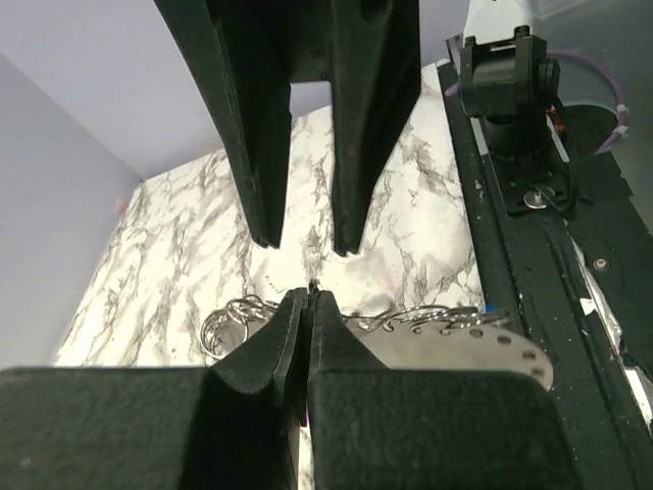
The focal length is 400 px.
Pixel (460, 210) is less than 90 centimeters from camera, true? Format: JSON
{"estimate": true}
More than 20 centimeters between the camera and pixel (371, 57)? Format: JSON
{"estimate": false}
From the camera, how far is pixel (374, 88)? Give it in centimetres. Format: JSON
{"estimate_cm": 12.5}
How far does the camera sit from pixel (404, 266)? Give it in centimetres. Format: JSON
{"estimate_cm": 46.3}
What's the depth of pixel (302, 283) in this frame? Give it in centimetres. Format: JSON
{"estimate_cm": 52.0}
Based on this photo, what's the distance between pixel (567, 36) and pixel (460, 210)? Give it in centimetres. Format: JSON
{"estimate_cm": 32.6}
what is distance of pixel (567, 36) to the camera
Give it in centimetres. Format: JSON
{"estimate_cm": 56.0}
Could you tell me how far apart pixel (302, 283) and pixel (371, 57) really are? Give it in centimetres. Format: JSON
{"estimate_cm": 41.8}
